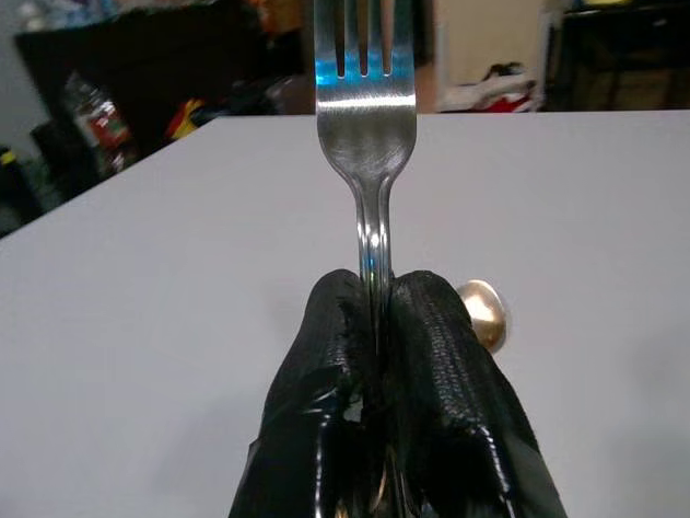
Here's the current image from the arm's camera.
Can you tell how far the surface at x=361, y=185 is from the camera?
4.3 in.
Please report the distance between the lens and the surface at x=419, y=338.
2.9 in.
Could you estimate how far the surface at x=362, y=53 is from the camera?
4.5 in.
